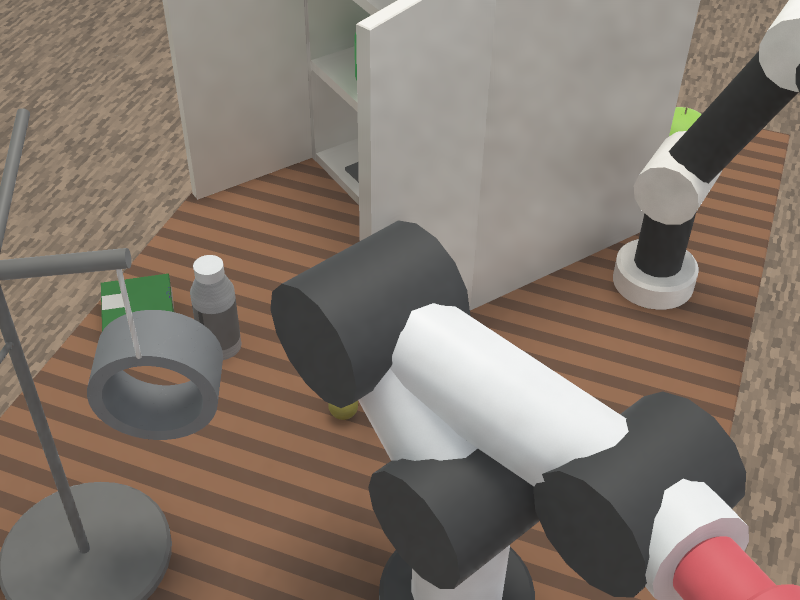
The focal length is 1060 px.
Input: For this image, determine the depth of the bottle at pixel (216, 303). Reply in plain English.
Output: The distance between the lens and the bottle at pixel (216, 303) is 1.072 meters.
Input: What distance separates the bottle at pixel (216, 303) from pixel (161, 300)? Reply in plain English.
Output: The real-world distance between the bottle at pixel (216, 303) and pixel (161, 300) is approximately 0.107 meters.
Input: distance camera pixel (792, 63)
Reply in plain English.
Output: The depth of pixel (792, 63) is 0.935 meters.
Input: How much more distant than pixel (583, 138) is pixel (778, 174)? Reply in plain English.
Output: Pixel (778, 174) sits deeper in the scene than pixel (583, 138), by 0.265 meters.
Input: Determine the distance from pixel (778, 174) to pixel (293, 27). Reply in plain English.
Output: The vector from pixel (778, 174) to pixel (293, 27) has a length of 0.654 meters.
Input: distance from camera to pixel (161, 300)? Reply in plain English.
Output: In camera coordinates, pixel (161, 300) has a depth of 1.150 meters.
